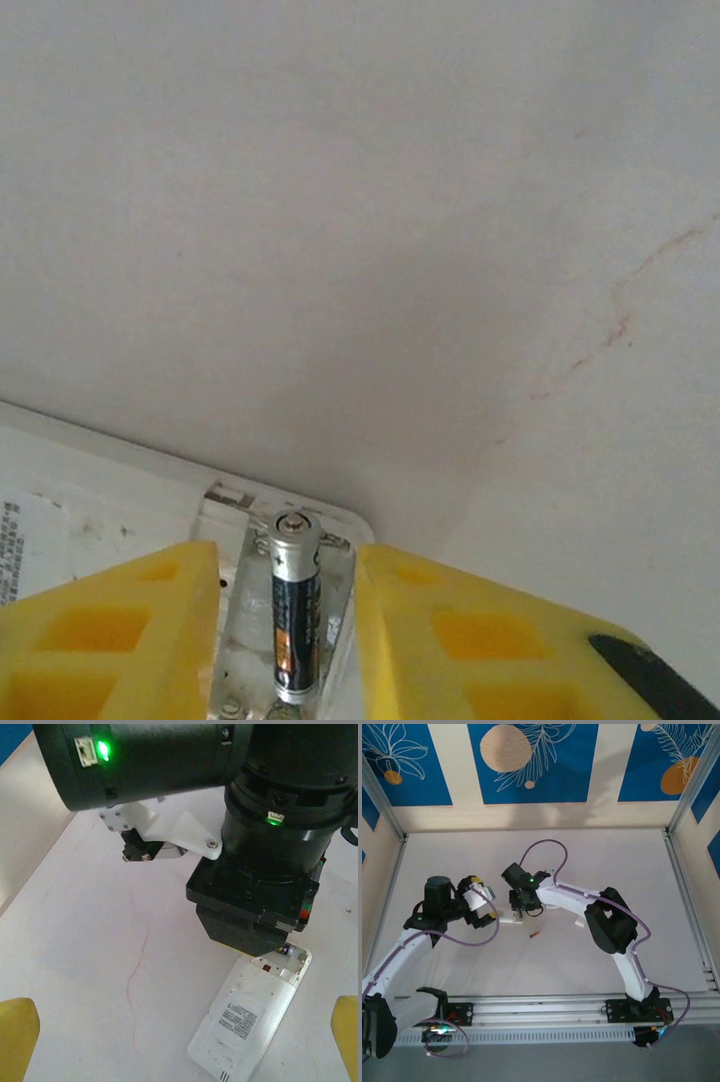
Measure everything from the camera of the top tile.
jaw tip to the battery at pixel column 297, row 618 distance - 2.3cm
